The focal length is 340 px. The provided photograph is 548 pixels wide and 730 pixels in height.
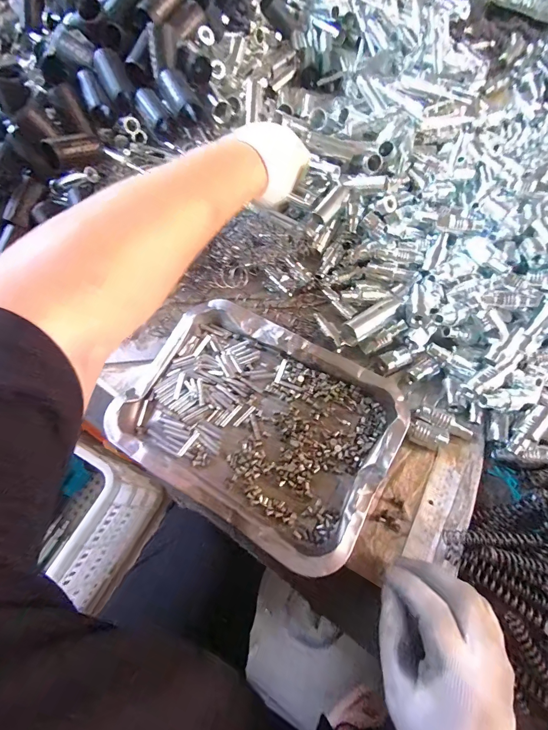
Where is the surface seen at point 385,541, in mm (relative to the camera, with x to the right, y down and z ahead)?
(97, 154, 297)

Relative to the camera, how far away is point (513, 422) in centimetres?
31.9

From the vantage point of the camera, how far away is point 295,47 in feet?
2.077

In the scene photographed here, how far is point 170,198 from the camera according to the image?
234 mm

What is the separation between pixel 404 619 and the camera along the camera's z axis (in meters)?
0.236

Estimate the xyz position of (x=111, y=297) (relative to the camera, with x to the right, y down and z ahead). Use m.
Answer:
(-0.106, -0.044, 0.221)

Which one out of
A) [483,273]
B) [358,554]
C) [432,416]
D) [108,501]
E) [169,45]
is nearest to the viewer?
[358,554]

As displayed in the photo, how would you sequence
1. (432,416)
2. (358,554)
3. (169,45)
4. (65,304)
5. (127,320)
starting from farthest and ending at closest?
1. (169,45)
2. (432,416)
3. (358,554)
4. (127,320)
5. (65,304)

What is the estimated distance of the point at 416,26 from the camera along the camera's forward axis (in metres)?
0.585

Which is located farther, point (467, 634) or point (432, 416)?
point (432, 416)

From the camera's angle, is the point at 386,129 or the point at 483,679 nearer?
the point at 483,679

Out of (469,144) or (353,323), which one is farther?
(469,144)

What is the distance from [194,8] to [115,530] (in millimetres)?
941

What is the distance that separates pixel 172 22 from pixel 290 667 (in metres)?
1.172

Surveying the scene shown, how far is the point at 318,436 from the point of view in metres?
0.328

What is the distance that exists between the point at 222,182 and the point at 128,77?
339mm

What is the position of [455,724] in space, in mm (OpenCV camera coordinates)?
(107, 212, 200)

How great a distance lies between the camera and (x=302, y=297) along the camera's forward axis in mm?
397

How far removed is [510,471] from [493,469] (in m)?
0.013

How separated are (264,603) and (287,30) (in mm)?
1165

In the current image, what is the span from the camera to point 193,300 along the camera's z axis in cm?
40.9

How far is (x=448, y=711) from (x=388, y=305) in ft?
1.016

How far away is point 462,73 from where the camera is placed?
0.530 metres
